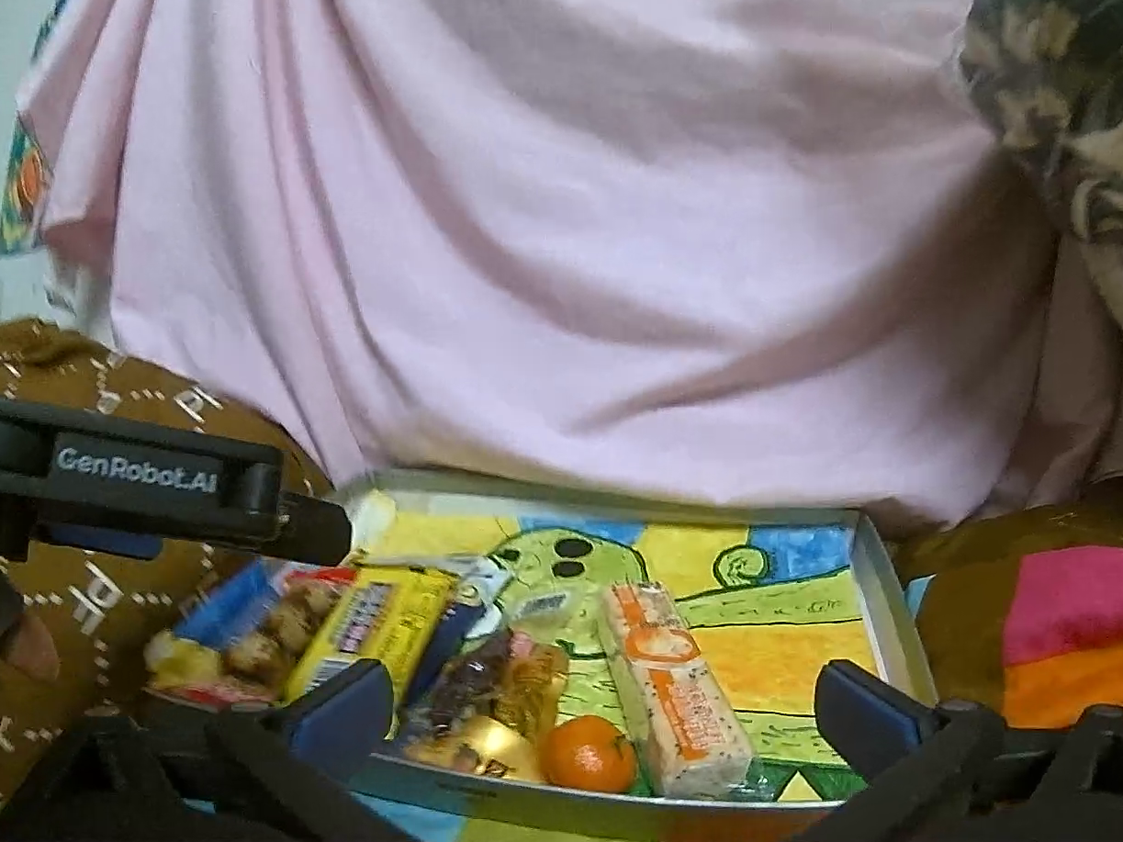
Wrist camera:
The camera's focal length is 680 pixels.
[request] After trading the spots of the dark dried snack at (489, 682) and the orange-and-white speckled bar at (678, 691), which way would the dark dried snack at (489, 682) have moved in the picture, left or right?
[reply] right
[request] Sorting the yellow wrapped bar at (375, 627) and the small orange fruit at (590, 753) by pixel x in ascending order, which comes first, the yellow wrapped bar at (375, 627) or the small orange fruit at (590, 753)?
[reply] the yellow wrapped bar
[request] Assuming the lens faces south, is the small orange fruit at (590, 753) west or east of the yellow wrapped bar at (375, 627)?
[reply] west
